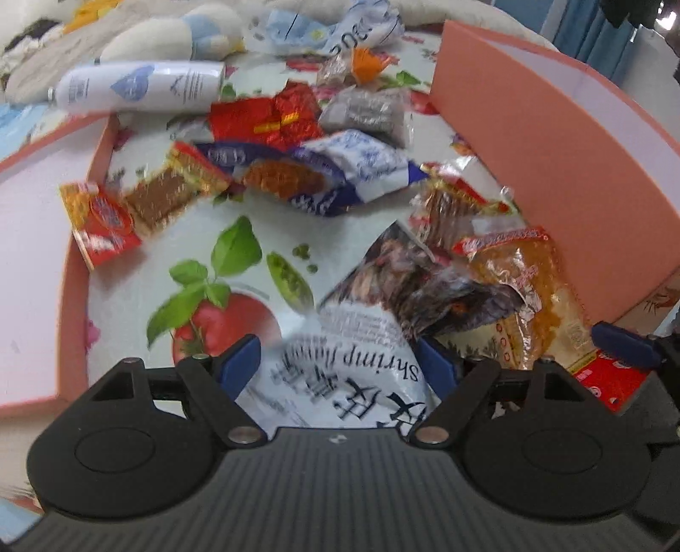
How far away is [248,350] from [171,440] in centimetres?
7.1

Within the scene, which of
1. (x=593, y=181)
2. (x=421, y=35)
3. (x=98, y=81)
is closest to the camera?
(x=593, y=181)

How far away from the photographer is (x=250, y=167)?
8.21 inches

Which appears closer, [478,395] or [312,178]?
[478,395]

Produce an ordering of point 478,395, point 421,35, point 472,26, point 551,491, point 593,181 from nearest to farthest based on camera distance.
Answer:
point 551,491
point 478,395
point 593,181
point 472,26
point 421,35

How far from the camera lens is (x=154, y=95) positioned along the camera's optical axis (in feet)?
0.832

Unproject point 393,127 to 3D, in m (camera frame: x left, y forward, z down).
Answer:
(-0.052, 0.282, -0.133)

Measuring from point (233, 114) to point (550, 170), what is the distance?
0.256m

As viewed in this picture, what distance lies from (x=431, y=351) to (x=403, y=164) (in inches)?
6.04

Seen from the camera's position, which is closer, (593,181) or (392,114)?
(593,181)

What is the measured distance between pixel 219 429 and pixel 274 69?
445 millimetres

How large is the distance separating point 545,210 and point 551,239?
0.026 m

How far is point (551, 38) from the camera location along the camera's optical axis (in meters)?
1.458

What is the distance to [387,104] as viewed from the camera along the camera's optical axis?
0.281m

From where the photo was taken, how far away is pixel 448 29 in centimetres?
26.6

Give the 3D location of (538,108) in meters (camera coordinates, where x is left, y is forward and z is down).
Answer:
(-0.159, 0.195, -0.126)

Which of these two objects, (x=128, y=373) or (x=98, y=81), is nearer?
(x=128, y=373)

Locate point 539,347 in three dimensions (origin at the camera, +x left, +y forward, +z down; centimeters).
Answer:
(-12.8, 17.0, 5.2)

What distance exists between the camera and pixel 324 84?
34.6 centimetres

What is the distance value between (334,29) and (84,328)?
49.0 cm

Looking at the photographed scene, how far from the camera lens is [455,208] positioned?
0.711ft

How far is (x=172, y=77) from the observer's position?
0.250m

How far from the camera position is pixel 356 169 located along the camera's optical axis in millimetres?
219
